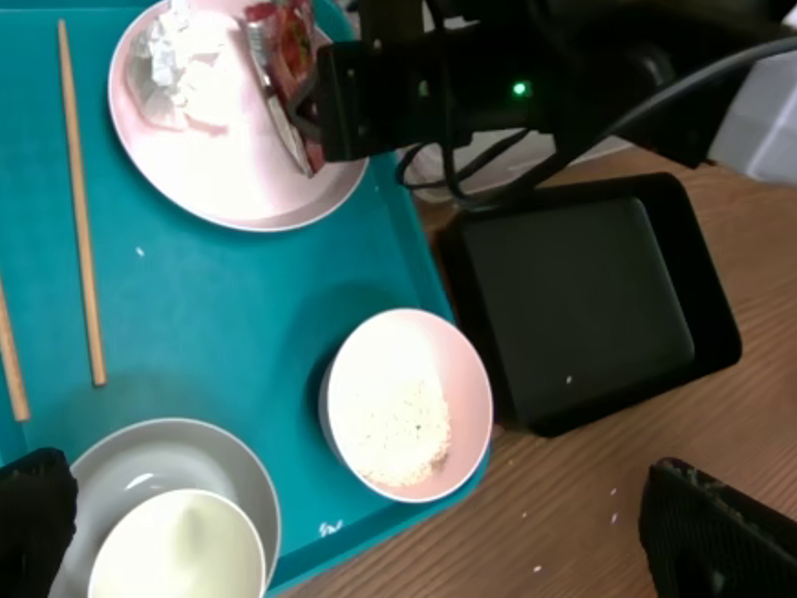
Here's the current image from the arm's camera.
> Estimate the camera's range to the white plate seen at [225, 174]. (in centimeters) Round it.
Roughly 41 centimeters.
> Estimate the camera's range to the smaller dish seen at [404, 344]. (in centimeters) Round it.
Roughly 42 centimeters.
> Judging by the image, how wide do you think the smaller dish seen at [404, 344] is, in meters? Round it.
Around 0.12 meters across.
